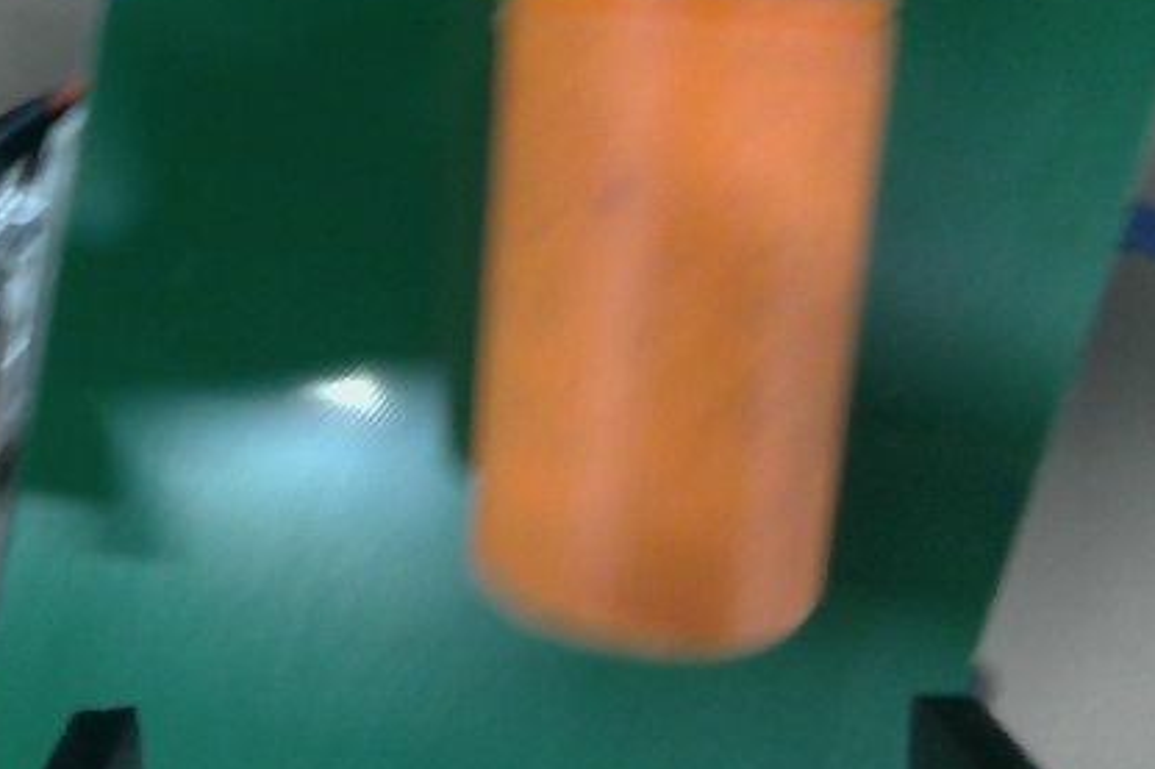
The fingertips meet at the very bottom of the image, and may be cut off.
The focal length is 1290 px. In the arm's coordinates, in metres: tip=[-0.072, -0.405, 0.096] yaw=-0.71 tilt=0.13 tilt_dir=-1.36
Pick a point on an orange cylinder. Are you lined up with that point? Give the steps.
Orange cylinder: pixel (673, 312)
Where the gripper would land: (477, 614)
Gap right in the image ~ 0.020 m
Gap up in the image ~ 0.052 m
Image right, in the arm's axes = (cos(yaw), sin(yaw)) = (cos(-0.71), sin(-0.71)) = (0.758, -0.652)
Image up, in the arm's axes = (-sin(yaw), cos(yaw)) = (0.652, 0.758)
Move = gap right * image right + gap up * image up = 0.020 * (0.758, -0.652) + 0.052 * (0.652, 0.758) = (0.049, 0.026) m
New position = tip + move = (-0.072, -0.405) + (0.049, 0.026) = (-0.023, -0.379) m
Distance to move = sqrt(0.049**2 + 0.026**2) = 0.055 m
Lined up (within 0.02 m)? 0.055 >= 0.02, so no
